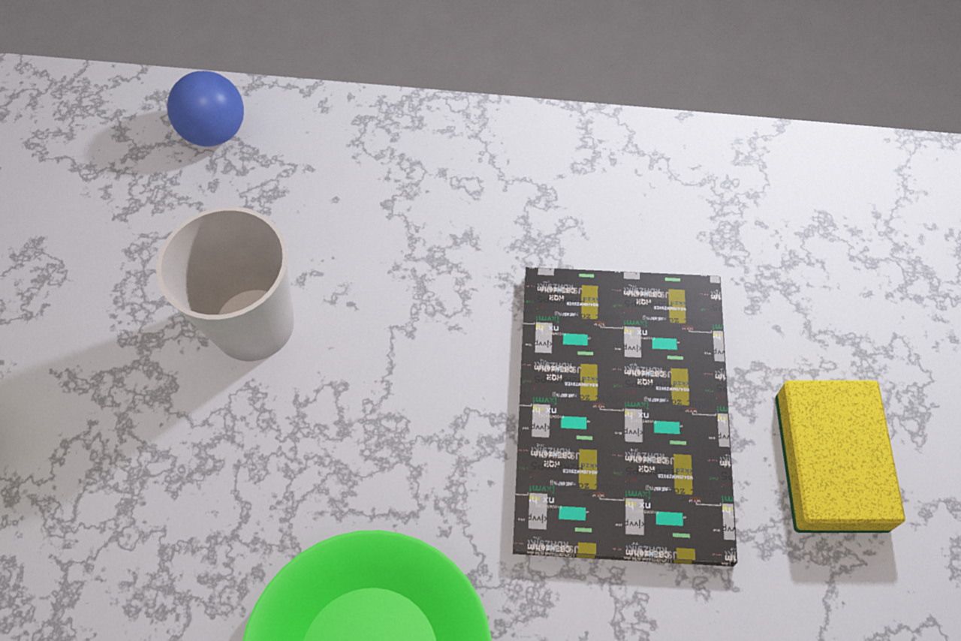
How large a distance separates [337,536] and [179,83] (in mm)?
359

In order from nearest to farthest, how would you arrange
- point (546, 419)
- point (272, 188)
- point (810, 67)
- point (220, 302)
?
1. point (546, 419)
2. point (220, 302)
3. point (272, 188)
4. point (810, 67)

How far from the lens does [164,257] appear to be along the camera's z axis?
1.998ft

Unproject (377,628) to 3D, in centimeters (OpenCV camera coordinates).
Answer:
(-6.3, 18.7, 58.6)

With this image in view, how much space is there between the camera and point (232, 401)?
25.90 inches

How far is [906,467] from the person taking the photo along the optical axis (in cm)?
63.1

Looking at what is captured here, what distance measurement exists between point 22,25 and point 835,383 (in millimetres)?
1798

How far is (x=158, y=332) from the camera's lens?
0.683 m

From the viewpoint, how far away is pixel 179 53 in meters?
1.847

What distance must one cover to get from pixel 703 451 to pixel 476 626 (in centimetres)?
18.3

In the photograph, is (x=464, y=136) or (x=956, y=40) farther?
(x=956, y=40)

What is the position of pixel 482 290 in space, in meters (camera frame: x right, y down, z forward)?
(0.001, -0.021, 0.694)

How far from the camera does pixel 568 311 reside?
2.205 feet

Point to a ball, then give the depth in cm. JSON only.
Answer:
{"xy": [205, 108], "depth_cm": 70.9}

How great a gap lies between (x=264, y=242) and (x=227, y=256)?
35 mm

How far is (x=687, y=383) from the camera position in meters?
0.646

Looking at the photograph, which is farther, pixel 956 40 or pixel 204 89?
pixel 956 40

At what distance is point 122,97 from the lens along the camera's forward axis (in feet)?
2.553

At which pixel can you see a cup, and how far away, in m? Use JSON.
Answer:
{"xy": [230, 280], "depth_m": 0.677}
